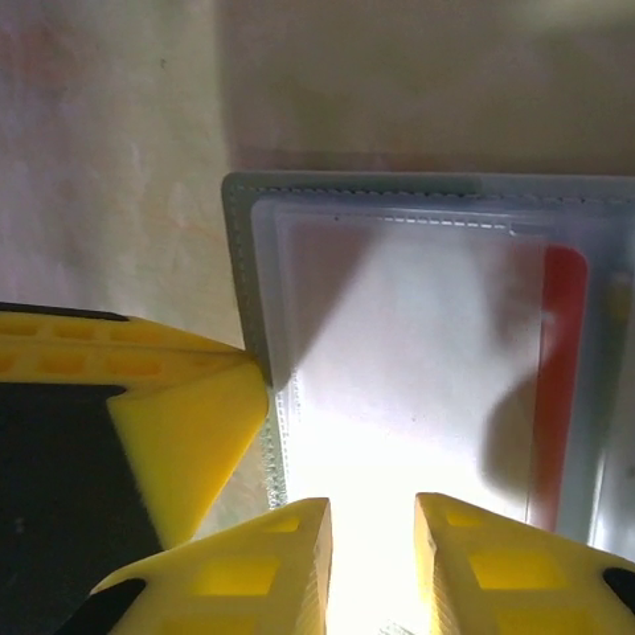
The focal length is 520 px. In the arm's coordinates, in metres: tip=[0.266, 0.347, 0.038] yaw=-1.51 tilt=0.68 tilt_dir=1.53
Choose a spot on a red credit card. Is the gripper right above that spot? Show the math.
Red credit card: pixel (561, 384)
Where the gripper would land: (419, 476)
Error right in the picture ≈ 0.025 m
Error up in the picture ≈ 0.029 m
Picture right, in the arm's axes = (cos(yaw), sin(yaw)) = (cos(-1.51), sin(-1.51)) = (0.061, -0.998)
Picture up, in the arm's axes = (-sin(yaw), cos(yaw)) = (0.998, 0.061)
Move = error right × picture right + error up × picture up = 0.025 × (0.061, -0.998) + 0.029 × (0.998, 0.061) = (0.030, -0.023) m
Target = tip + move = (0.266, 0.347) + (0.030, -0.023) = (0.296, 0.324) m
Length of the move = √(0.030² + (-0.023)²) = 0.038 m
Lined up (within 0.02 m)? 0.038 ≥ 0.02, so no
